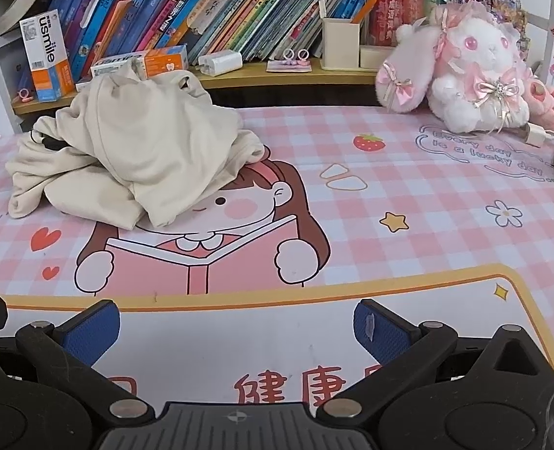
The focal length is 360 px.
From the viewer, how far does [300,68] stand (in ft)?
1.624

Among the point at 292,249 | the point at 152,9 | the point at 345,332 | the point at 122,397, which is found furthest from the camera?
the point at 152,9

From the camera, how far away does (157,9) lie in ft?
1.507

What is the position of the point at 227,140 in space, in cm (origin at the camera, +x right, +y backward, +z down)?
(-4.5, -32.8, -7.8)

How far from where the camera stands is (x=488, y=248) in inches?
10.87

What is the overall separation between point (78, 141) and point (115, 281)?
145 millimetres

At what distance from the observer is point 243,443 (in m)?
0.048

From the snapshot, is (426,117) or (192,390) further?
(426,117)

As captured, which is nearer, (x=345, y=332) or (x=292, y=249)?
(x=345, y=332)

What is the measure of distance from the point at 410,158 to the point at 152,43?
1.354 ft

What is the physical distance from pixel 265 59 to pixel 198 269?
40.6cm

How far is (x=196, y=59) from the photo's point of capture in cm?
51.3

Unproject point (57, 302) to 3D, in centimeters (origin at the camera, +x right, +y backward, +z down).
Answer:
(-16.4, -23.6, 6.0)

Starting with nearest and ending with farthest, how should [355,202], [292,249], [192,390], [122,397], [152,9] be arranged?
[122,397] → [192,390] → [292,249] → [355,202] → [152,9]

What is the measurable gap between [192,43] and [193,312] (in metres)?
0.444

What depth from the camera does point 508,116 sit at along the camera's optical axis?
39.7 cm

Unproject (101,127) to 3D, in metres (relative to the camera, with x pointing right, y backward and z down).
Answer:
(-0.155, -0.290, -0.087)

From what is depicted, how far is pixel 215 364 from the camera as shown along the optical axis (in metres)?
0.205

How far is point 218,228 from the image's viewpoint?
11.75 inches

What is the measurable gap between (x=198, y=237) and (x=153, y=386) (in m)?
0.131

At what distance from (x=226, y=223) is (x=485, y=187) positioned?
270mm

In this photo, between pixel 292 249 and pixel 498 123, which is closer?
pixel 292 249

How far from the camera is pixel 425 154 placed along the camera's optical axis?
1.279ft
